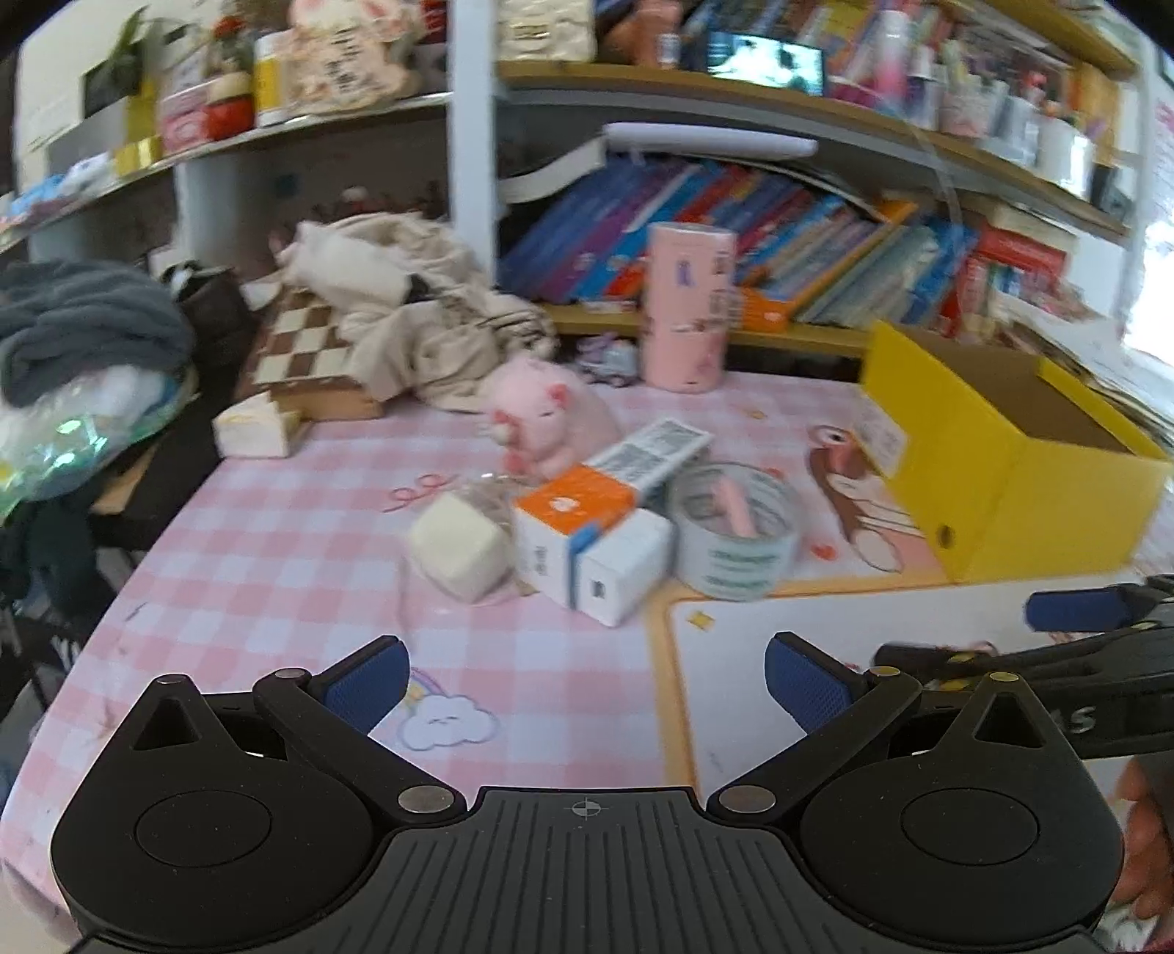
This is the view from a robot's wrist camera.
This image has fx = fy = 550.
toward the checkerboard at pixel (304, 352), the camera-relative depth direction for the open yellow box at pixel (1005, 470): farther
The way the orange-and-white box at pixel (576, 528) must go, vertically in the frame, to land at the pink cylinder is up.
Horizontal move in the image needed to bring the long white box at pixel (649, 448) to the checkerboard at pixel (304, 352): left.
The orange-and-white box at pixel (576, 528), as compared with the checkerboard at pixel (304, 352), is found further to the right in the image.
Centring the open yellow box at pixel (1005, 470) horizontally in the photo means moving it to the left.
